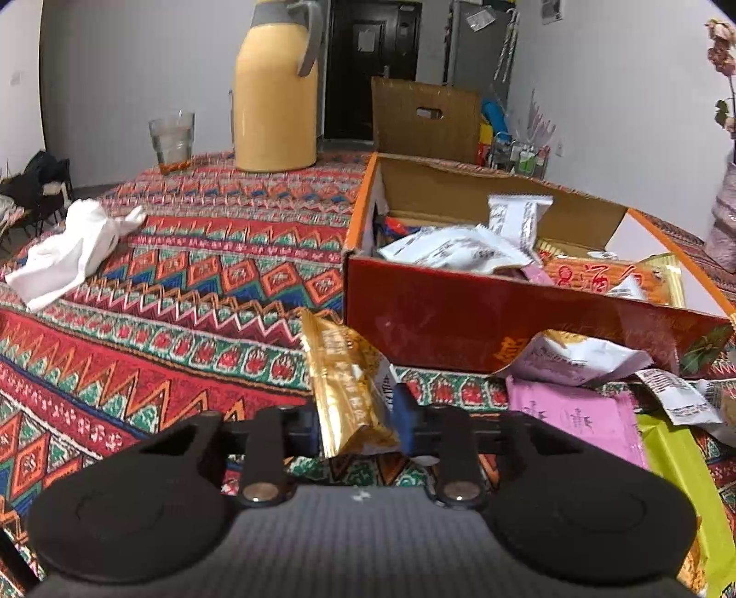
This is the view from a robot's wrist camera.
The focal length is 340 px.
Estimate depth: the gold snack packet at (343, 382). ~11.5 cm
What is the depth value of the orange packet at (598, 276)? ~22.7 cm
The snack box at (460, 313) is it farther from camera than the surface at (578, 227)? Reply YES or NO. NO
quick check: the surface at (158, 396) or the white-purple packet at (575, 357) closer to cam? the white-purple packet at (575, 357)
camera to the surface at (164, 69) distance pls ~198.3 cm
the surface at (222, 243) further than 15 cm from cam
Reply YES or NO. YES
